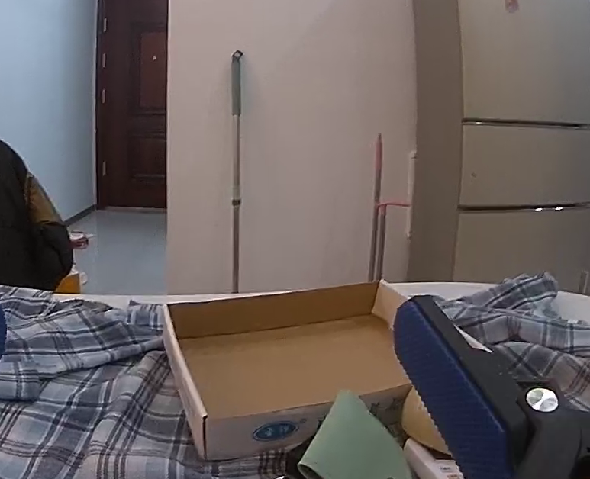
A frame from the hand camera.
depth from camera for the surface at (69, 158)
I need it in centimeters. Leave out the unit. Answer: 355.7
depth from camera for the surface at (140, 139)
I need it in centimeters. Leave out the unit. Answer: 415.0
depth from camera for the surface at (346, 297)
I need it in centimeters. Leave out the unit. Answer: 50.5
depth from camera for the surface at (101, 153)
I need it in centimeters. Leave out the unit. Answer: 418.3
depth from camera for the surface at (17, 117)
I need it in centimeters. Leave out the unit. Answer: 261.4
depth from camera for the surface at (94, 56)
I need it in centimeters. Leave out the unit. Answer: 396.6
